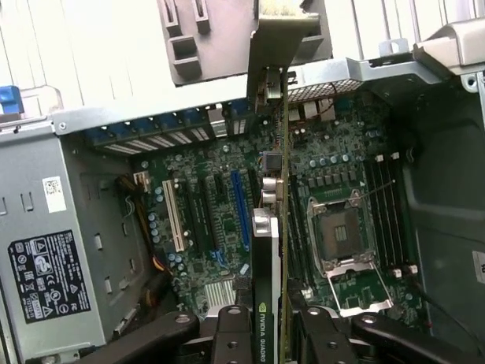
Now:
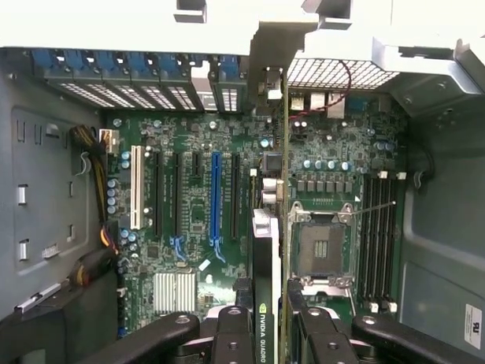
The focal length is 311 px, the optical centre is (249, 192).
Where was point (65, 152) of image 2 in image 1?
[115, 200]
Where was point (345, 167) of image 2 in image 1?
[345, 158]
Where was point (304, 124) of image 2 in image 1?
[303, 130]
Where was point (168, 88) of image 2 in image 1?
[190, 130]
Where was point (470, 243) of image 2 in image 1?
[464, 201]
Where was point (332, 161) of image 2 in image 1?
[334, 156]
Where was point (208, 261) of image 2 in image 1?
[247, 265]
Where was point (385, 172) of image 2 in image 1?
[381, 156]
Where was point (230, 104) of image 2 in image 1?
[239, 129]
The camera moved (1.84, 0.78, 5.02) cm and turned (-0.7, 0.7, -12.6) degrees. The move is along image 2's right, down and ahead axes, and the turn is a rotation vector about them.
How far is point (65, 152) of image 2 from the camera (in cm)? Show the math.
Match in image 1: (115, 200)
Lens distortion: small
With the camera's turn undone = (115, 200) rotated by (0.7, -0.7, 12.6) degrees = (112, 166)
Shift in x = 112 - 65 = 47 px
Pixels from centre = 112 - 249 = -137 px
Depth = (focal length * move right - pixels from centre * move ahead) / shift = (311 * 1.84 - (-137) * 5.02) / 47 = (572.24 - (-687.74)) / 47 = 1259.98 / 47 = 26.8 cm
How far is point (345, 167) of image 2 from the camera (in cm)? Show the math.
Match in image 1: (345, 158)
Lens distortion: small
With the camera's turn undone = (345, 158) rotated by (0.7, -0.7, 12.6) degrees = (346, 176)
Shift in y = 176 - 167 = 9 px, too small to triangulate
Depth by eye ~ 33.2 cm
